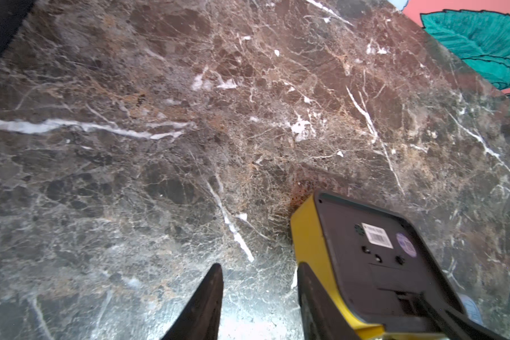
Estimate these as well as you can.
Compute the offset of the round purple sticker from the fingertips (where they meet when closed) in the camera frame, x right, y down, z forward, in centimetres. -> (15.3, 2.5, 10.5)
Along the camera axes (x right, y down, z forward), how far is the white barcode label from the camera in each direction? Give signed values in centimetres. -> (11.5, 6.5, 18.5)
